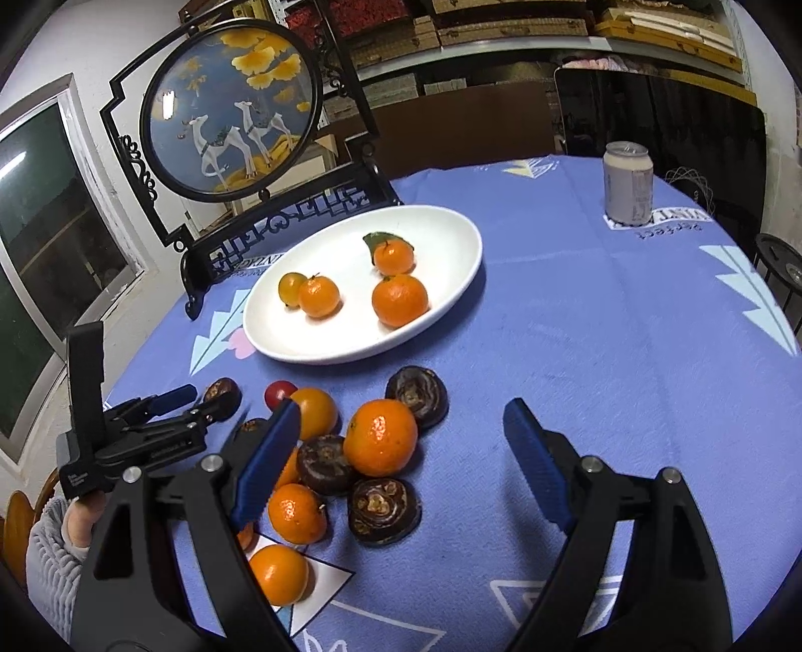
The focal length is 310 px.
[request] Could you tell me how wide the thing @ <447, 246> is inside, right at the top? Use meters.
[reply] 0.247 m
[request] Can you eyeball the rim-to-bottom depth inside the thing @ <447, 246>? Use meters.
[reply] 0.030 m
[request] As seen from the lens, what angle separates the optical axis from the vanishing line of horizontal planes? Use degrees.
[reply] 41 degrees
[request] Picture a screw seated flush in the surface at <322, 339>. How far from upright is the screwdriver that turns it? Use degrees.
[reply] 2 degrees
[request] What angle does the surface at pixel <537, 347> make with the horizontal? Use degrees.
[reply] 0 degrees
